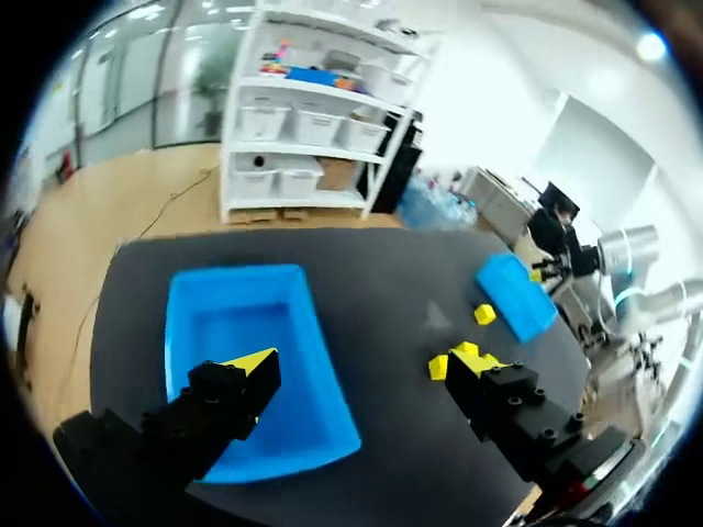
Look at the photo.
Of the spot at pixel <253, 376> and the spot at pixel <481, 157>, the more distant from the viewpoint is the spot at pixel <481, 157>.
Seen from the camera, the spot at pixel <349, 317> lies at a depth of 35cm.
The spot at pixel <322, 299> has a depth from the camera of 35cm.
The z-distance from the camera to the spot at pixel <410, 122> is 153cm.
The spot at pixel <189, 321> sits 24cm from the camera.
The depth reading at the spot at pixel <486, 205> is 275cm.
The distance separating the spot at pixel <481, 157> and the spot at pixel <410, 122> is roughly 150cm.
